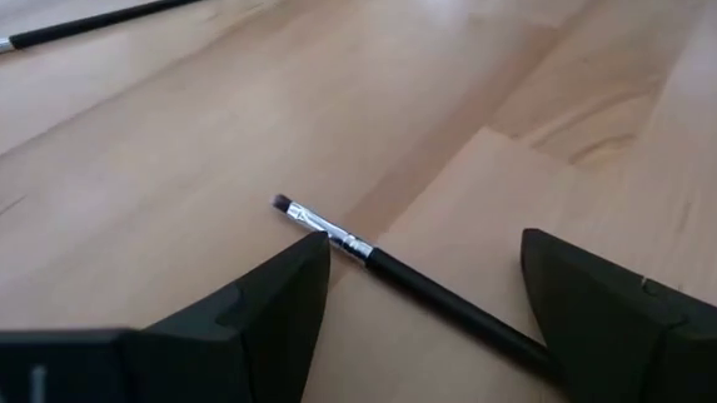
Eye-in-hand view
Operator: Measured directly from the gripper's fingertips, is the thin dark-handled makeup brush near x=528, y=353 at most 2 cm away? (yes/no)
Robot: no
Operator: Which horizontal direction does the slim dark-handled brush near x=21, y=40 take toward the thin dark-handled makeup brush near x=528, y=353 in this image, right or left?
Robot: right
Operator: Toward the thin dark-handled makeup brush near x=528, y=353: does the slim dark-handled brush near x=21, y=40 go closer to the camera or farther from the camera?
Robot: closer
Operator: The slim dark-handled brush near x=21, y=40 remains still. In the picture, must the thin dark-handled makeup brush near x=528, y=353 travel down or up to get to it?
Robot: up
